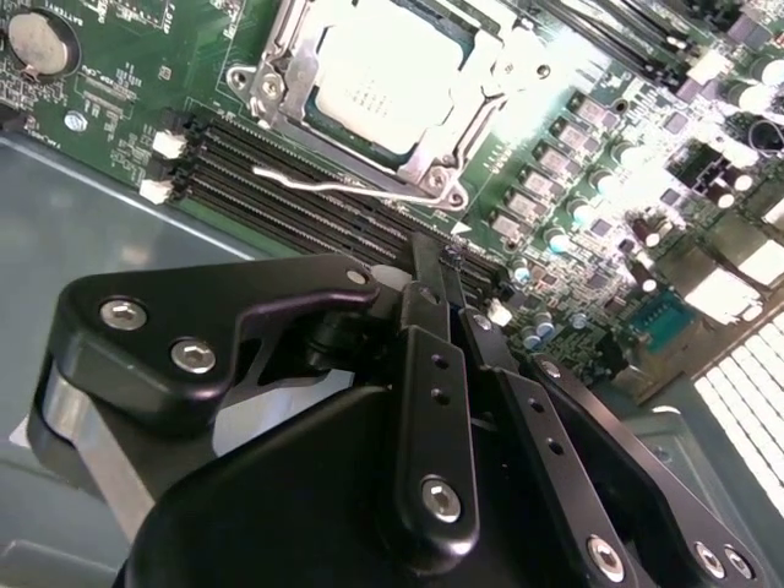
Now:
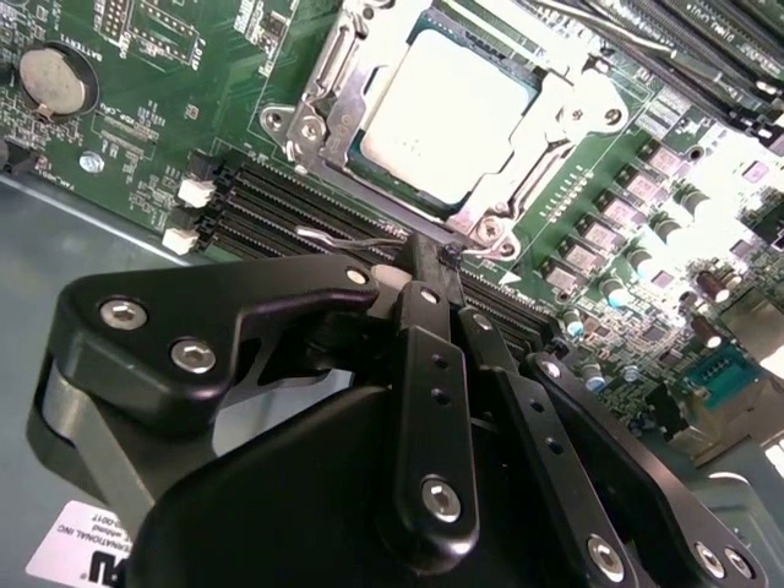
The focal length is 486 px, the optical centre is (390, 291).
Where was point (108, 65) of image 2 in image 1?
[88, 29]
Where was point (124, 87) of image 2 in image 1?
[103, 50]
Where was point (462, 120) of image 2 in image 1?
[405, 75]
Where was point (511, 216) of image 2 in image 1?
[456, 166]
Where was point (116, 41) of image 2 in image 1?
[95, 6]
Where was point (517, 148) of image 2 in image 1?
[457, 102]
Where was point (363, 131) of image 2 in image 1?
[317, 87]
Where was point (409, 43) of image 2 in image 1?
[354, 4]
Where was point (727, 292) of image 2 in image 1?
[657, 236]
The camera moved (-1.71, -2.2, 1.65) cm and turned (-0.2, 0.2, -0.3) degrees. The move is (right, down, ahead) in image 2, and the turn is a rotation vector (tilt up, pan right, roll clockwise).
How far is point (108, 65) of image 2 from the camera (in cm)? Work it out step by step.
Same point in image 1: (88, 29)
Lens distortion: small
Corrected for the turn = (88, 29) rotated by (0.2, -0.2, 0.3) degrees = (86, 25)
Parallax in y = 25 - 65 = -40 px
Pixels from centre = 25 - 291 = -266 px
Depth = (focal length * move down - pixels from centre * move ahead) / parallax = (486 * (-2.2) - (-266) * 1.65) / (-40) = (-1069.2 - (-438.9)) / (-40) = -630.3 / (-40) = 15.8 cm
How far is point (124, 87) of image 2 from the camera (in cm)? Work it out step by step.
Same point in image 1: (103, 50)
Lens distortion: small
Corrected for the turn = (103, 50) rotated by (0.2, -0.2, 0.3) degrees = (101, 46)
Parallax in y = 46 - 87 = -41 px
Pixels from centre = 46 - 291 = -245 px
Depth = (focal length * move down - pixels from centre * move ahead) / parallax = (486 * (-2.2) - (-245) * 1.65) / (-41) = (-1069.2 - (-404.25)) / (-41) = -664.95 / (-41) = 16.2 cm
